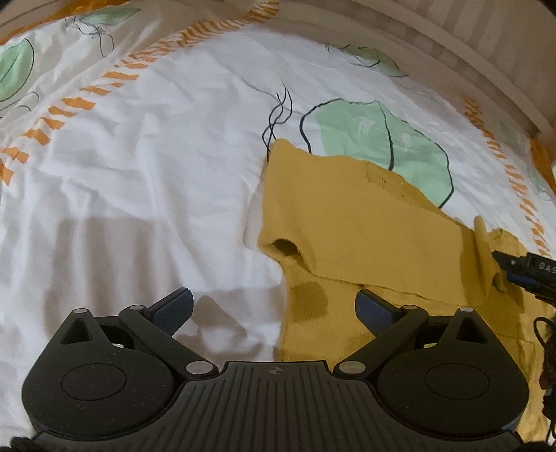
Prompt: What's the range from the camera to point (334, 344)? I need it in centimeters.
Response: 14.4

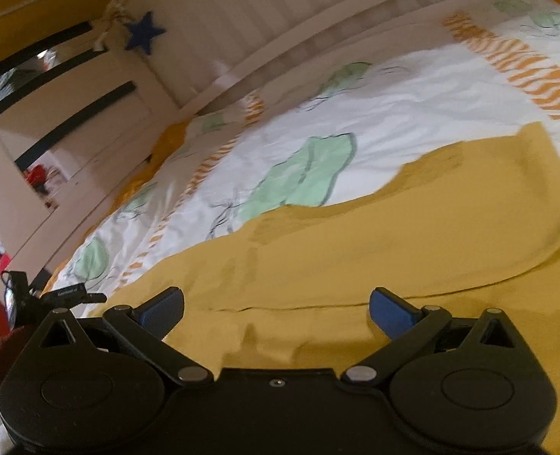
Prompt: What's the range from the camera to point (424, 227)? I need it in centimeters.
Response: 19.3

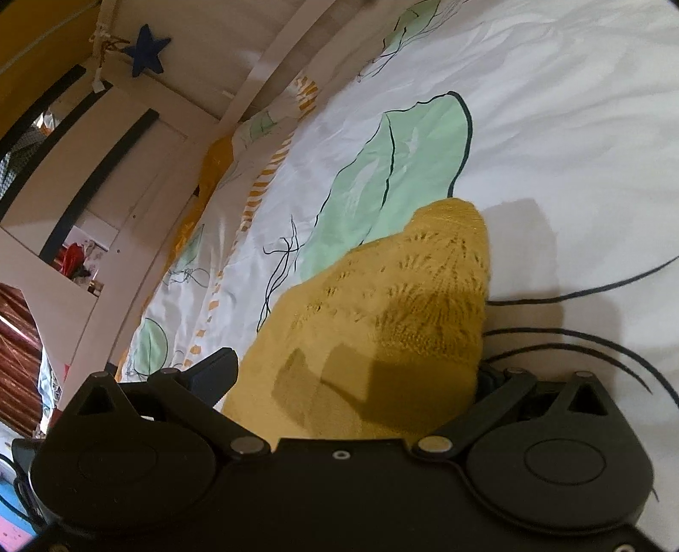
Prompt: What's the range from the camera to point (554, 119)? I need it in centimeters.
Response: 12.1

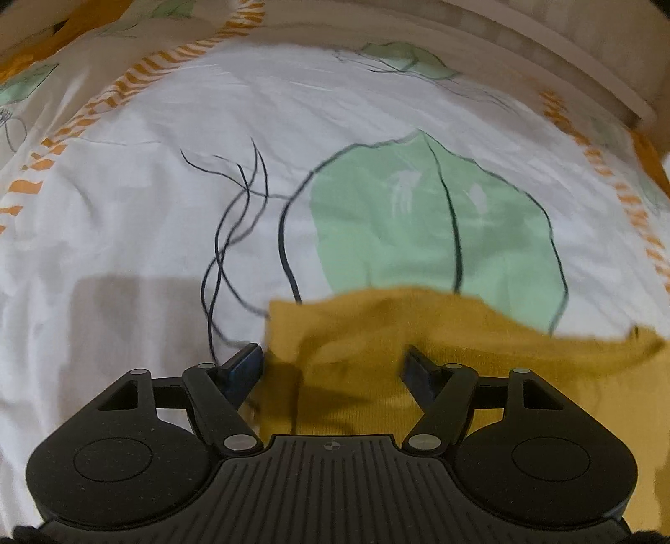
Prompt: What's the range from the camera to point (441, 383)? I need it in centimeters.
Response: 10.3

